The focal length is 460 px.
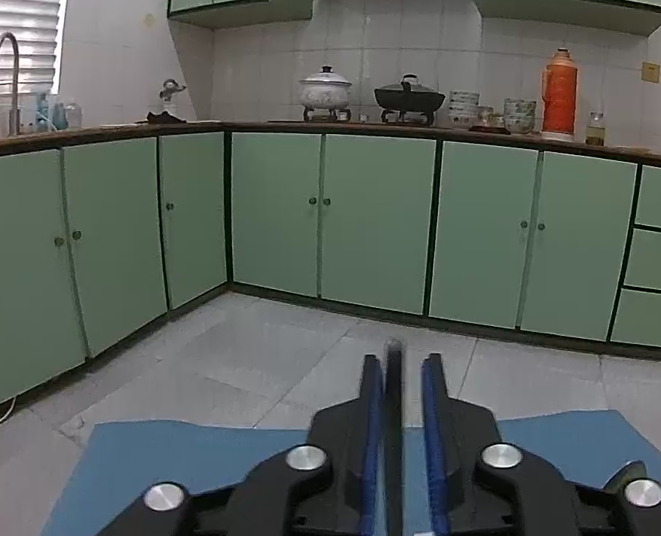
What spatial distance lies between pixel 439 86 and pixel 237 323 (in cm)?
139.9

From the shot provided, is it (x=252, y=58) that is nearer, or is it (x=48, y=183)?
(x=48, y=183)

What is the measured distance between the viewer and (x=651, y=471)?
0.339 metres

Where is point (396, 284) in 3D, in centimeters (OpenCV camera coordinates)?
(25.8, 6.5, 181.4)

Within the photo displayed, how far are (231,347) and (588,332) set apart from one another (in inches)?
52.50

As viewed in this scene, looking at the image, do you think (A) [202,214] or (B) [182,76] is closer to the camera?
(A) [202,214]

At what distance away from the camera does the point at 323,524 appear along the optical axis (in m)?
0.068

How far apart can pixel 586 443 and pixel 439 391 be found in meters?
0.409

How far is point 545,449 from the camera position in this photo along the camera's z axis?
397mm

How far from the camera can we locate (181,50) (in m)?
2.224

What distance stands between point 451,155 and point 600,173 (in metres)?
0.540

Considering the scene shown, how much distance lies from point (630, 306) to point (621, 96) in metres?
0.971

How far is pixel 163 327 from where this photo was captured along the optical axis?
1778 millimetres

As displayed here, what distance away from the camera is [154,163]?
5.205 feet

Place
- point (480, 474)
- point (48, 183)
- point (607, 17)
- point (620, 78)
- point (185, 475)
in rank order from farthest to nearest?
point (620, 78) → point (607, 17) → point (48, 183) → point (185, 475) → point (480, 474)

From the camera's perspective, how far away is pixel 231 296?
2115 mm

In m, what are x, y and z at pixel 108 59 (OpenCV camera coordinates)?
(-1.066, -0.939, 1.816)

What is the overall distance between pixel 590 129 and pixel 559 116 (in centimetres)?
13.2

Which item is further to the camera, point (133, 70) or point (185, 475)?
point (133, 70)

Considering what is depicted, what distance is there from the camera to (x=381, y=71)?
2.105 meters

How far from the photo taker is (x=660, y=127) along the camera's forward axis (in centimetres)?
161.8

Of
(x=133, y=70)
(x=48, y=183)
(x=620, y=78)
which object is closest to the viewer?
(x=48, y=183)

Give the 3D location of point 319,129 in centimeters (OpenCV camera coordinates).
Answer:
(-5.0, -54.0, 176.3)
